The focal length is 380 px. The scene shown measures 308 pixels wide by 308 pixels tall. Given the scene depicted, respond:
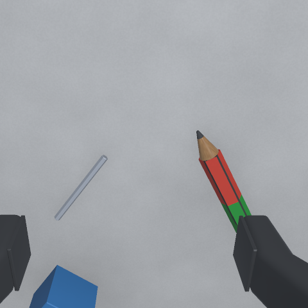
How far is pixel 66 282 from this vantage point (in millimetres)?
200

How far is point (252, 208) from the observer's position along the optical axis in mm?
193

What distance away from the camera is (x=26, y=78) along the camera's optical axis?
6.33 inches

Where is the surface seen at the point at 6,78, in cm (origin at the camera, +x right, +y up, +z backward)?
(-6.4, 3.2, -16.0)

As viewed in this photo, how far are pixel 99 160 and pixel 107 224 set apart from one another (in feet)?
0.125

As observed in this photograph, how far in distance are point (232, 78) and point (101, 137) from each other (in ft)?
0.207

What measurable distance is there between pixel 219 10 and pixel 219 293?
0.496 ft

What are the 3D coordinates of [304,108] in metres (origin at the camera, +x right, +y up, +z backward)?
(0.066, 0.020, -0.171)

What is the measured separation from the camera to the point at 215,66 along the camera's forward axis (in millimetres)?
162

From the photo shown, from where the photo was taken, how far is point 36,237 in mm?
198

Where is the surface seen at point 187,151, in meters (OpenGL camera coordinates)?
(0.016, 0.001, -0.178)

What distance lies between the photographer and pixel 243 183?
187 mm

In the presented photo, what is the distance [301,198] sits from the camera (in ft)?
0.628

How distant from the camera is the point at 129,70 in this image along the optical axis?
0.161 meters

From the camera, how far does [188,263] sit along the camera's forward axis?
0.208 m
